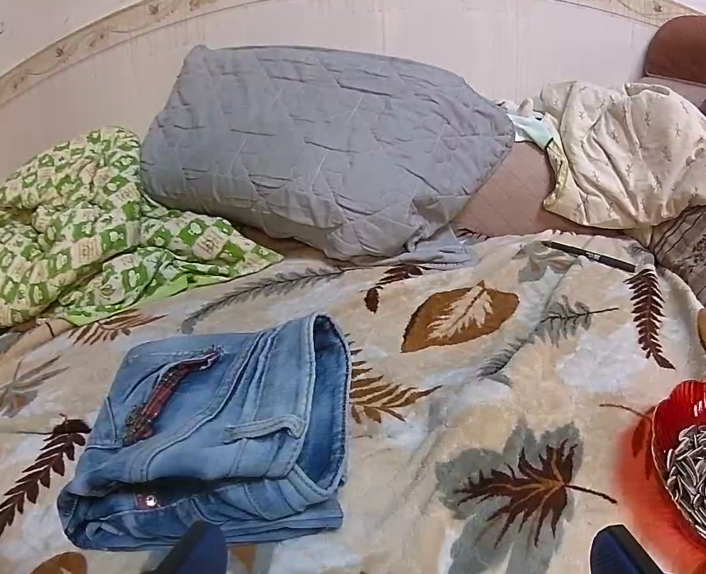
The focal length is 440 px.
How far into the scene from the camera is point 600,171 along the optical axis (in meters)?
0.651

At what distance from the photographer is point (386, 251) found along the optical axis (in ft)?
1.966

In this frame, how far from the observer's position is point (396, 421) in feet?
1.130

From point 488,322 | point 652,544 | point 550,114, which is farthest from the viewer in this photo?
point 550,114

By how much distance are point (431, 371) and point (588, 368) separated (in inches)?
6.32

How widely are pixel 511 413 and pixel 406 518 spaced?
0.373 ft

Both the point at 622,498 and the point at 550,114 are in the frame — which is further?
the point at 550,114

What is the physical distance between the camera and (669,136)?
55.6 centimetres

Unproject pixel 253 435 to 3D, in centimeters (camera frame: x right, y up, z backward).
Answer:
(-6.0, -8.5, -24.4)

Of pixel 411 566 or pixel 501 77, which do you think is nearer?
pixel 411 566

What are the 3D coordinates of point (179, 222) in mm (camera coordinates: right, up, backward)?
(-274, 113, -656)

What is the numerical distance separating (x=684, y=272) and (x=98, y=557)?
763 millimetres

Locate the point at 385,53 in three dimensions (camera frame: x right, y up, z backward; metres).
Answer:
(0.055, 0.532, -0.886)

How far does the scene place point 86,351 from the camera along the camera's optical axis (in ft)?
1.622

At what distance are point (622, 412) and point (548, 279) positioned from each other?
0.260 meters

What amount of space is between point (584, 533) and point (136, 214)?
0.705 metres

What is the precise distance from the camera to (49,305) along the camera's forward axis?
569 millimetres

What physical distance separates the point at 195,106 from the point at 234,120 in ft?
0.369

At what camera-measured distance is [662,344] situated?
15.83 inches

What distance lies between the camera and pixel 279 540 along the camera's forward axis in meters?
0.247

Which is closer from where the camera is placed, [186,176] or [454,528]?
[454,528]

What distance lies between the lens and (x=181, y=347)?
362mm

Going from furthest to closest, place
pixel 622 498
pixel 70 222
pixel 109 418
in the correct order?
pixel 70 222, pixel 109 418, pixel 622 498
